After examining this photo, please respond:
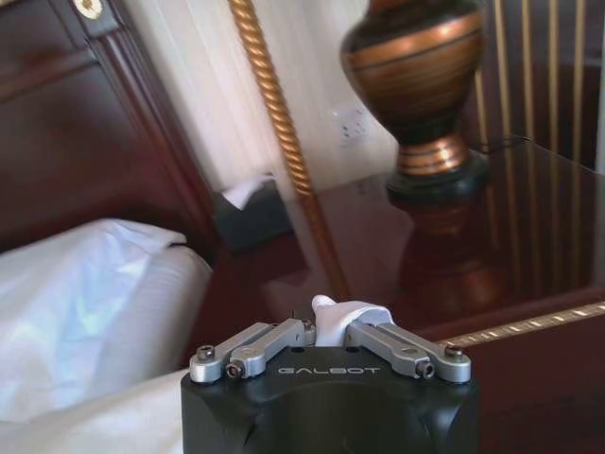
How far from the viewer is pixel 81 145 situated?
2.653 ft

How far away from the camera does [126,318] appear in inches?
23.97

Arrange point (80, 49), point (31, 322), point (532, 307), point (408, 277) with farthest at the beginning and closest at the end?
point (80, 49) → point (31, 322) → point (408, 277) → point (532, 307)

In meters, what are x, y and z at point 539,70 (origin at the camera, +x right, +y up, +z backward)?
(0.495, 0.326, -0.758)

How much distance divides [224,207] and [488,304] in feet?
1.449

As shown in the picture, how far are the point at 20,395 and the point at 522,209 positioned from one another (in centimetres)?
74.2

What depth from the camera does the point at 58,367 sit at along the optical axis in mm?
515

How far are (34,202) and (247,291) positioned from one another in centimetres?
65.3

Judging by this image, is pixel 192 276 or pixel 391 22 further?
pixel 192 276

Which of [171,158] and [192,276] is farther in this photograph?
[171,158]

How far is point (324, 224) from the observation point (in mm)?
672

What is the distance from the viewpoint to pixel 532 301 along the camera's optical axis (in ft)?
1.268

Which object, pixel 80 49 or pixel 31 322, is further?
pixel 80 49

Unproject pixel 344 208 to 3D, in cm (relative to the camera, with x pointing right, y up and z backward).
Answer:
(8.7, 3.8, -70.8)

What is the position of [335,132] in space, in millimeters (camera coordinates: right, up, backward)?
(82, 218, -846)

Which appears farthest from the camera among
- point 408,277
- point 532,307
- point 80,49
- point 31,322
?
point 80,49

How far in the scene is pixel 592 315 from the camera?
0.365 m

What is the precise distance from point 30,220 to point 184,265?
462mm

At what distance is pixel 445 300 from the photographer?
1.383 ft

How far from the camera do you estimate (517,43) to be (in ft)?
2.403

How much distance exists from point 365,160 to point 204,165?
382 millimetres

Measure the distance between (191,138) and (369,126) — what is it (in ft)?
1.340

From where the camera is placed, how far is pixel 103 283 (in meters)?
0.665
